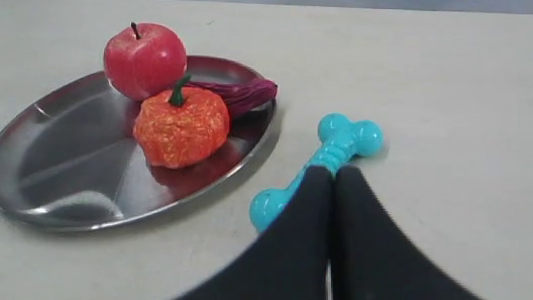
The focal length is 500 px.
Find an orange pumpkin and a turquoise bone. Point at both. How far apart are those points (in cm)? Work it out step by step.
Orange pumpkin: pixel (183, 126), depth ≈ 40.8 cm
Turquoise bone: pixel (338, 143), depth ≈ 40.7 cm
Difference across the image ≈ 12.8 cm
Depth difference = 40.8 - 40.7 = 0.1 cm
Total distance = sqrt(difference across the image^2 + depth difference^2) = sqrt(12.8^2 + 0.1^2) = 12.8 cm
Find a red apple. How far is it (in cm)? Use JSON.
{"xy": [144, 61], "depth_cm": 49.0}
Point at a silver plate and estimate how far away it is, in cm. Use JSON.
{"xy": [71, 160], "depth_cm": 45.1}
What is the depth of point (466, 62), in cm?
54.8
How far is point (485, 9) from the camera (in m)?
0.948
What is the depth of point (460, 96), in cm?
49.3
